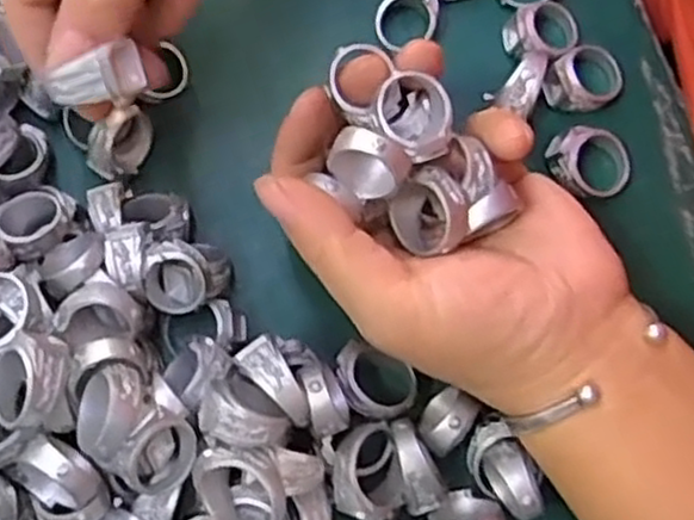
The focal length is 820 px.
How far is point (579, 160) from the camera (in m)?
0.288
